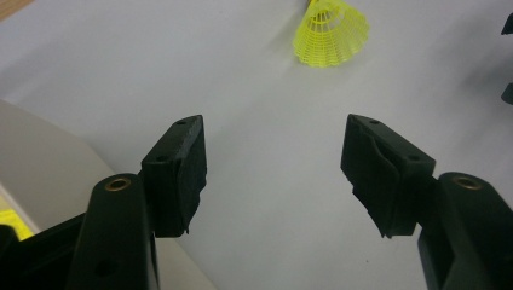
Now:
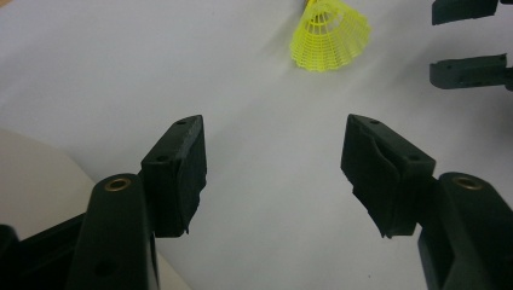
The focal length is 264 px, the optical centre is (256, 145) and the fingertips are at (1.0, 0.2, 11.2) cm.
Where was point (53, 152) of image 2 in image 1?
[74, 139]
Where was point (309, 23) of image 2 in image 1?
[311, 21]
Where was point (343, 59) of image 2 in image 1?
[343, 56]
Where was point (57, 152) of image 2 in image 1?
[77, 140]
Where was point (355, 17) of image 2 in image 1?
[354, 15]
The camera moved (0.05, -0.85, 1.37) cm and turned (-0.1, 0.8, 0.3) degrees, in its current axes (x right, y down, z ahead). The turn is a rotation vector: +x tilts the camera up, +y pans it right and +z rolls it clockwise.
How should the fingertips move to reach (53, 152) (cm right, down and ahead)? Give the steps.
In image 1: (74, 139)
Lens distortion: small
Without the rotation = (74, 139) rotated by (0.1, -0.8, -0.3) degrees = (68, 139)
Disparity in x = 68 - 53 = 15 px
Pixels from centre = 68 - 256 = -188 px
Depth = (focal length * move right - pixels from centre * move ahead) / disparity = (264 * 0.05 - (-188) * 1.37) / 15 = (13.2 - (-257.56)) / 15 = 270.76 / 15 = 18.1 cm
Right of the camera ≈ -14.1 cm
Down from the camera ≈ 0.5 cm
Offset = (right, down, depth) - fingertips = (-14.1, 0.5, 18.1) - (1.0, 0.2, 11.2) = (-15.1, 0.3, 6.9) cm
Would the fingertips close on that exact spot? no
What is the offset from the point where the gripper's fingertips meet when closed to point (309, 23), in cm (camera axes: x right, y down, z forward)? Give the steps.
In image 1: (311, 21)
Lens distortion: small
Without the rotation = (311, 21) rotated by (0.1, -0.8, -0.3) degrees = (307, 21)
Disparity in x = 307 - 309 = -2 px, too small to triangulate
Depth by eye ≈ 24.5 cm
Right of the camera = (x - centre x) * depth / focal length = (309 - 256) * 24.5 / 264 = 4.9 cm
Down from the camera = (y - centre y) * depth / focal length = (23 - 145) * 24.5 / 264 = -11.3 cm
Offset = (right, down, depth) - fingertips = (4.9, -11.3, 24.5) - (1.0, 0.2, 11.2) = (3.9, -11.5, 13.3) cm
Would the fingertips close on that exact spot? no
